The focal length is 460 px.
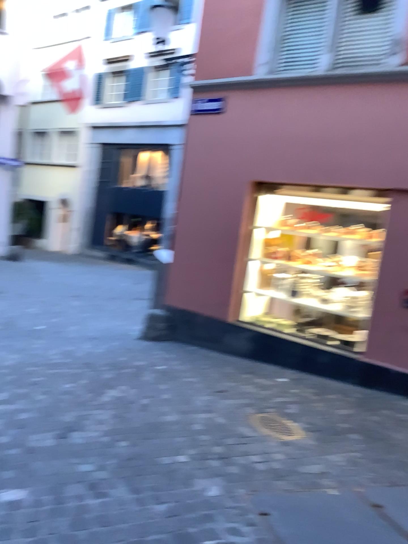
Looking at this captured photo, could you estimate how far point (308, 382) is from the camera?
491cm

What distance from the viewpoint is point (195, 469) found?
2695 mm

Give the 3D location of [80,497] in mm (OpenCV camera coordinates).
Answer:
(-613, 1157, 2283)

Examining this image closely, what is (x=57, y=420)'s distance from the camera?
321 cm

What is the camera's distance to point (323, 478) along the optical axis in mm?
2766

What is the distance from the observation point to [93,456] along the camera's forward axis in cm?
272

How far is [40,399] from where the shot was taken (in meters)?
3.61

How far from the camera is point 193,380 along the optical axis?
454 centimetres

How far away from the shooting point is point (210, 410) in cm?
374

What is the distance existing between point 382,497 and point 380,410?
5.61 feet

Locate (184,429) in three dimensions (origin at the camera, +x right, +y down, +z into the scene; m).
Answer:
(-0.13, 1.17, 3.29)

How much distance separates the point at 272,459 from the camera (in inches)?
116

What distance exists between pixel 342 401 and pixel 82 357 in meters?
2.71

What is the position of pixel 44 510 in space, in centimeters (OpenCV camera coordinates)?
(-75, 115, 216)
